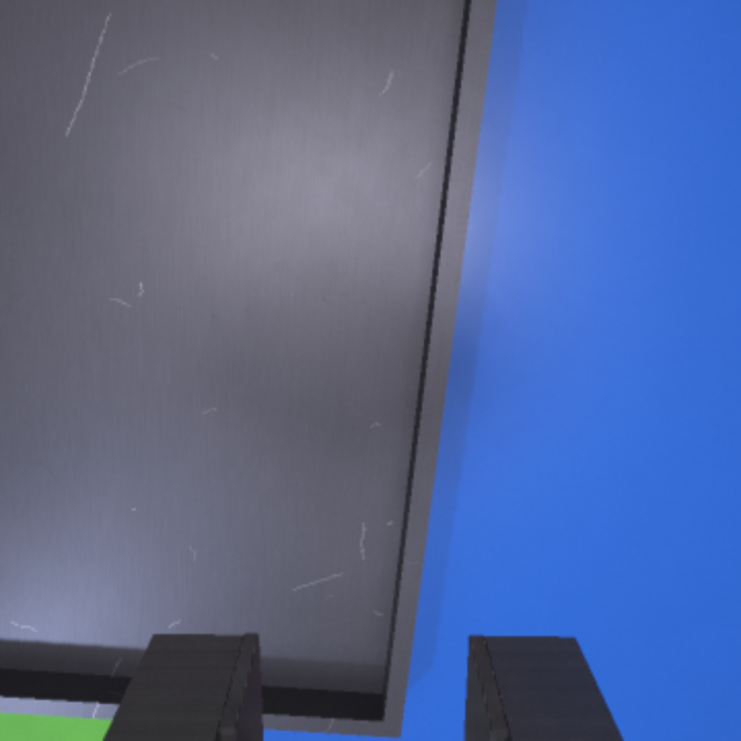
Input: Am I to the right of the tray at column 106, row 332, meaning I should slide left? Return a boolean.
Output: True
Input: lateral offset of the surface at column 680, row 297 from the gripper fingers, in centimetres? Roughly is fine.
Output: right: 9
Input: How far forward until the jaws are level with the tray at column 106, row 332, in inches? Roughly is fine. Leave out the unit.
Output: 4
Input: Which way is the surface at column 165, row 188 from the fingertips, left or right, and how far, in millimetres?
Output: left: 53
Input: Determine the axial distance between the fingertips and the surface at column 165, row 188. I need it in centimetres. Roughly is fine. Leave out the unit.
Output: 11
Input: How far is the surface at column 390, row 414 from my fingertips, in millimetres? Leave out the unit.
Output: 112
